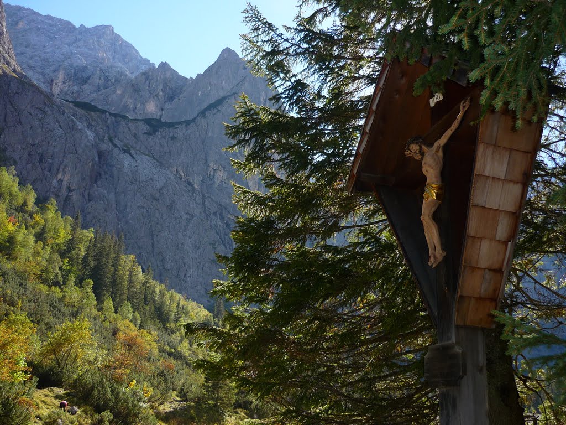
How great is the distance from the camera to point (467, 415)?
2.81 metres

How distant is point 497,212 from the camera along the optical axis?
2.89 m

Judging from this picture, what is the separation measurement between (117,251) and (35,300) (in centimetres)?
2713

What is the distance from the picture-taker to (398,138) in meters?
4.16

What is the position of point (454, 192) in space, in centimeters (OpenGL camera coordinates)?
(127, 15, -342)

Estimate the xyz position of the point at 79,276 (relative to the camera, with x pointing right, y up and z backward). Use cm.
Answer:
(-2894, -915, -6538)

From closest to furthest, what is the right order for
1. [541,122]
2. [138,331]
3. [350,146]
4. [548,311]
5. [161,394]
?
[541,122] → [548,311] → [350,146] → [161,394] → [138,331]

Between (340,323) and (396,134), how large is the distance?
248cm

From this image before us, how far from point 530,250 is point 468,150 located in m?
1.72

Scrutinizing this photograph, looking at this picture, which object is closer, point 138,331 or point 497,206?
point 497,206

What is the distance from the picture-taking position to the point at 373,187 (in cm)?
402

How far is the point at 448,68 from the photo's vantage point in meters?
3.06

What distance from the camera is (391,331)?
4879 mm

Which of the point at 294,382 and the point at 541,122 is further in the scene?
the point at 294,382

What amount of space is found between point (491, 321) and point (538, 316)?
95.3 inches

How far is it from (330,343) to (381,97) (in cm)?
324

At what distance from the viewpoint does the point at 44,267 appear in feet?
192

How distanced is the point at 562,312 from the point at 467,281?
2.87 metres

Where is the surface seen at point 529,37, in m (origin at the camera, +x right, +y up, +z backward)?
(1.30, 0.92, -2.43)

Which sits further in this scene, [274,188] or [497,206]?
[274,188]

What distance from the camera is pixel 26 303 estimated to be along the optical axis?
4106cm

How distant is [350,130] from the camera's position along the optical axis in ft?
21.3

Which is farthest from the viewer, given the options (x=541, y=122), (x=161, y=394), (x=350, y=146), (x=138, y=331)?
(x=138, y=331)
